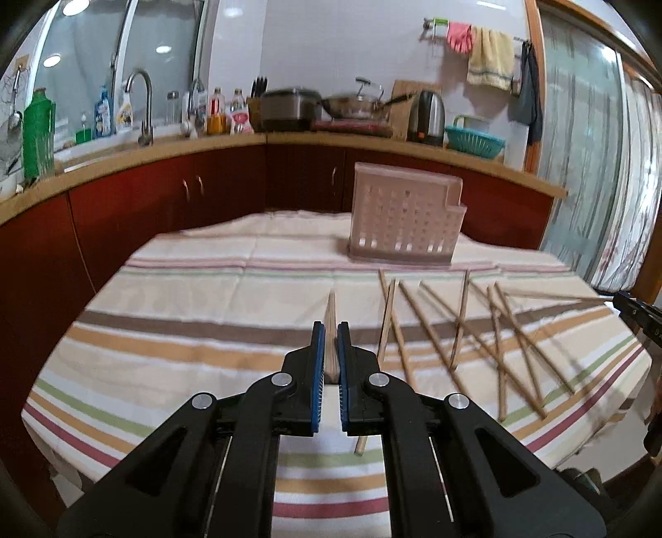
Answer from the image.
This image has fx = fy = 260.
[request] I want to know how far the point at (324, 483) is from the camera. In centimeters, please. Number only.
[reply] 13
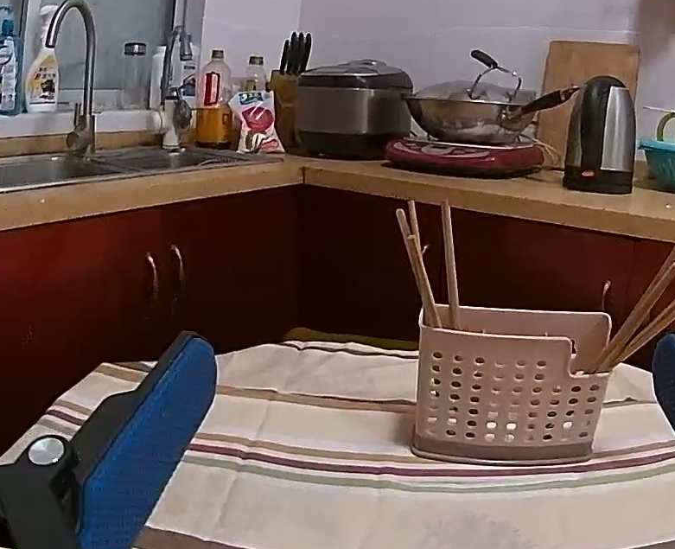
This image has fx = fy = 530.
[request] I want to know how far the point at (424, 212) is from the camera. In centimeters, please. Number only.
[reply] 102
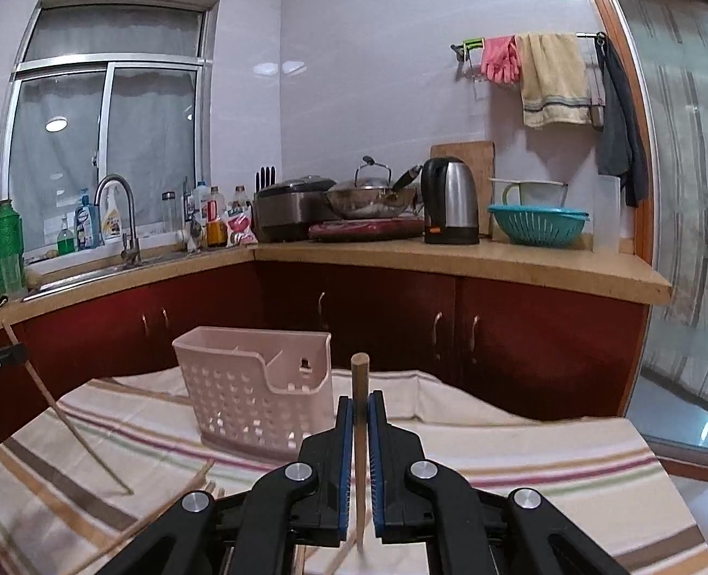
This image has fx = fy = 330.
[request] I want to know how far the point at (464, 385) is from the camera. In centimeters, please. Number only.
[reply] 67
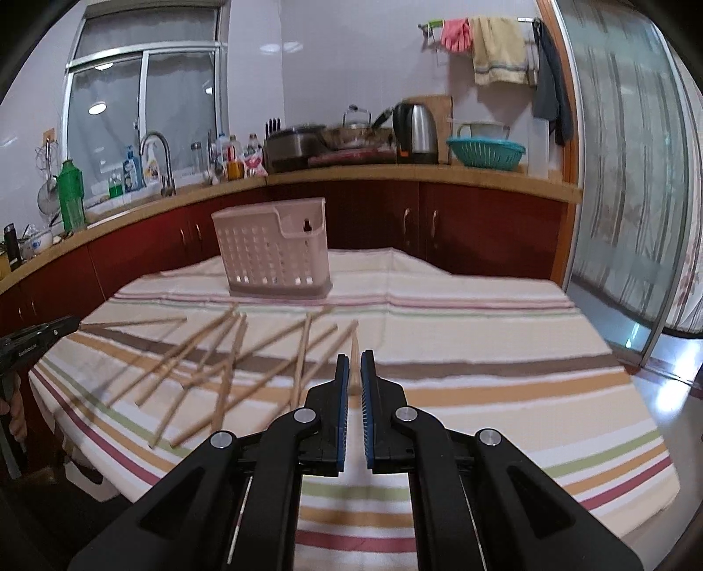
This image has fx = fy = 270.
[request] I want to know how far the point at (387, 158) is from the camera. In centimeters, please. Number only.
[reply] 100
